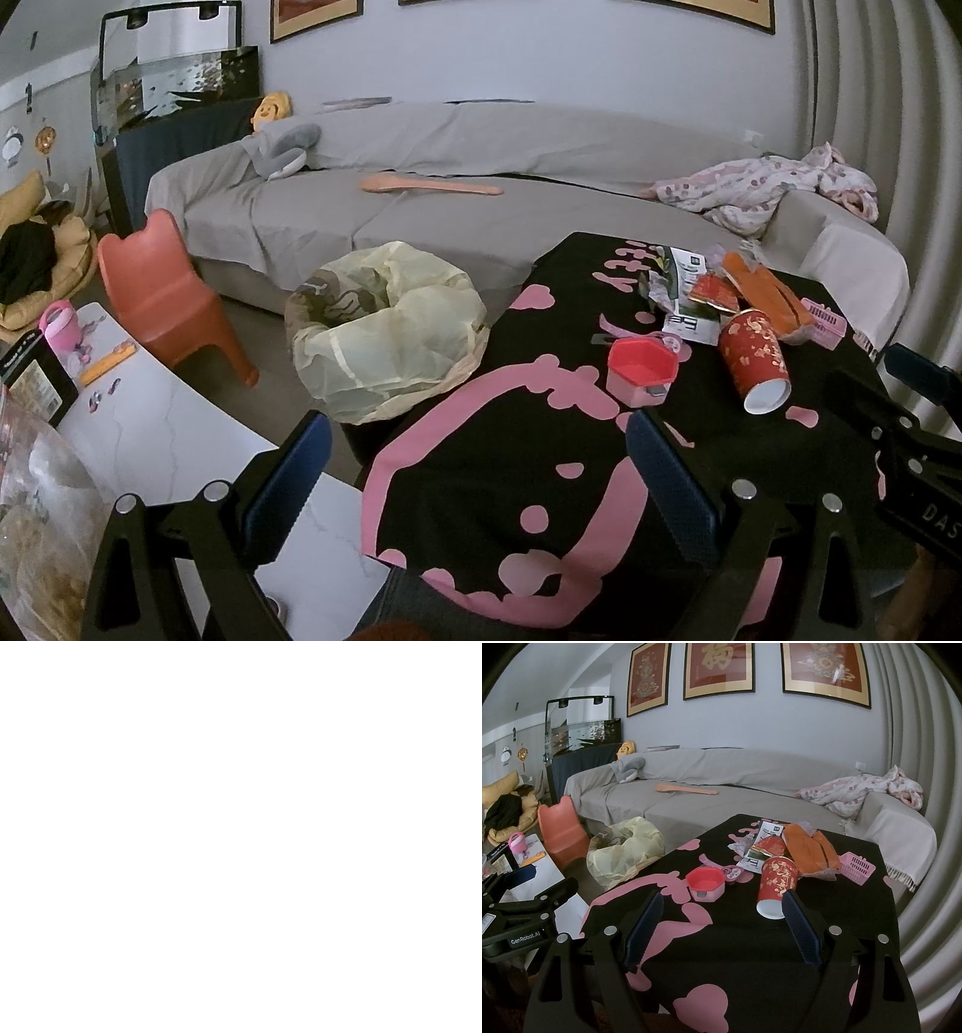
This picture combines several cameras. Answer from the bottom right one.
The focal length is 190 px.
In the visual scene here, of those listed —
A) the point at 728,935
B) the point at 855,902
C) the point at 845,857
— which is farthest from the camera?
the point at 845,857

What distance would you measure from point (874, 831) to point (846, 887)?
0.329m

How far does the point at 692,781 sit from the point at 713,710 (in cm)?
69.6

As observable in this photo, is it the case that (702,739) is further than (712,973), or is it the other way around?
(702,739)

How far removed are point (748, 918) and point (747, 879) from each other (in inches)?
3.93

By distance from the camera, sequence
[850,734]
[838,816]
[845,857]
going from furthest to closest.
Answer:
[850,734] > [838,816] > [845,857]

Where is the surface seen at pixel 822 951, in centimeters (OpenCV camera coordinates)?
(4.3, 4.5, 6.2)

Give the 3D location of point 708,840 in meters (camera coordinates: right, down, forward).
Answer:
(-0.041, -0.011, 0.522)

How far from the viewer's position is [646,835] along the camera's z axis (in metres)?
0.517

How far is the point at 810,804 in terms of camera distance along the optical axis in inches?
37.84

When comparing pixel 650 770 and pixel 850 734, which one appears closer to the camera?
pixel 850 734

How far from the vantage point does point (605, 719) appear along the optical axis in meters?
1.789

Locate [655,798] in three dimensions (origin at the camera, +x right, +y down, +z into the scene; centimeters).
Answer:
(-40.9, -28.7, 107.0)

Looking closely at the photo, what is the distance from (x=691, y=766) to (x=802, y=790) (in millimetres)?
866

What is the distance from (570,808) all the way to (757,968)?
4.632 feet

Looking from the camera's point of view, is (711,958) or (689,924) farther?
(689,924)

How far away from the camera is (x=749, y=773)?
3.898 feet

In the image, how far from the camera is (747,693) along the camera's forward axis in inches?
43.98

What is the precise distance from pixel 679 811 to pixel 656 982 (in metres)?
0.808

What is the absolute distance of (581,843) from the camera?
90.3cm

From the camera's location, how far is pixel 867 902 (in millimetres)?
260

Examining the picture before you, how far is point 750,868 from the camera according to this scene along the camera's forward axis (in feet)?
1.220

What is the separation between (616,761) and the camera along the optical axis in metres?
1.718
